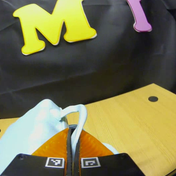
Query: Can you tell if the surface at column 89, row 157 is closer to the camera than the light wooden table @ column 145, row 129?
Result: Yep
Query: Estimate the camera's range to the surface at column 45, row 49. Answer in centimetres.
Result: I'd estimate 38.7 centimetres.
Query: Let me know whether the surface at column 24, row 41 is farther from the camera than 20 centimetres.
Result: Yep
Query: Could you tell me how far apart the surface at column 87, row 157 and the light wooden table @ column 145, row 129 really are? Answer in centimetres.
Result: Around 33.4 centimetres.
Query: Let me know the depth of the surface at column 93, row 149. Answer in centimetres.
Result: That's 8.9 centimetres.
